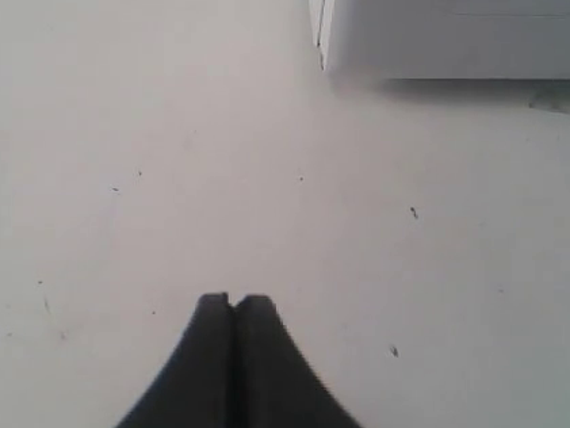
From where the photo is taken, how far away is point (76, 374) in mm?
243

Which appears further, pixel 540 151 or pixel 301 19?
pixel 301 19

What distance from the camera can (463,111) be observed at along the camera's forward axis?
1.250ft

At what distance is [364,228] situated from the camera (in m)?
0.310

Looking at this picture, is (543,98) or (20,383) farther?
(543,98)

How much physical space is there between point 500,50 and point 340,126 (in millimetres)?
90

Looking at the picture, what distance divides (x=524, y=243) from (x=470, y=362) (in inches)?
2.91

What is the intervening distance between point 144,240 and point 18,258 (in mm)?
53

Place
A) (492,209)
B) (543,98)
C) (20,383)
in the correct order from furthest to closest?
(543,98) → (492,209) → (20,383)

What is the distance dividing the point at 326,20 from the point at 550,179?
0.136 meters

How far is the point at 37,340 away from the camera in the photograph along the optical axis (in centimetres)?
25.1

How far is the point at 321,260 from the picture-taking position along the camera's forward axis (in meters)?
0.294

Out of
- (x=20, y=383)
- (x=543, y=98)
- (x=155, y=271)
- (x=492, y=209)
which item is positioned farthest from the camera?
(x=543, y=98)

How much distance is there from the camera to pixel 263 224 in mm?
305

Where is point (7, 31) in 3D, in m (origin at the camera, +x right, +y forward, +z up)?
(-0.173, 0.397, 0.113)

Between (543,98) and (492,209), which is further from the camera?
(543,98)

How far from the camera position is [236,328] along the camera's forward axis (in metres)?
0.102

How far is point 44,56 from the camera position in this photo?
382 millimetres

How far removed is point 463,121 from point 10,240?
0.800 feet

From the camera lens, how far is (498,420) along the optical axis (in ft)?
0.822

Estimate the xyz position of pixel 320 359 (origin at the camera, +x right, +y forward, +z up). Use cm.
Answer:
(1.3, 25.9, -5.5)

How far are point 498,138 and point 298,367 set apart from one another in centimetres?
30.1

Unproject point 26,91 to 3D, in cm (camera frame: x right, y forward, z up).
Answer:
(-14.4, 35.7, 6.8)
